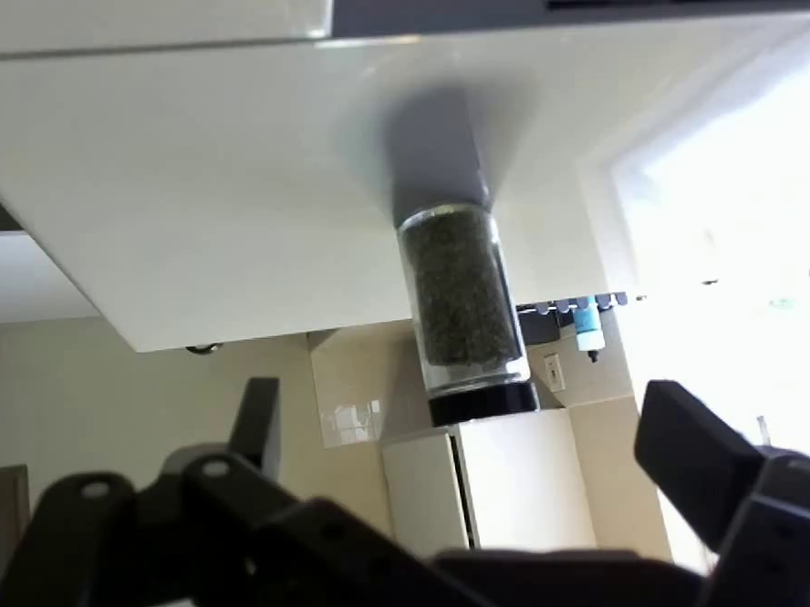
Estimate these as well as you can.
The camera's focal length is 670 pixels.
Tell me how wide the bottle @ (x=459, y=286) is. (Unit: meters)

0.041 meters

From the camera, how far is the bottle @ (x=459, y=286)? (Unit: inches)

10.5 inches

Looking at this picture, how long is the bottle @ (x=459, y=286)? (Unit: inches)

3.5 inches

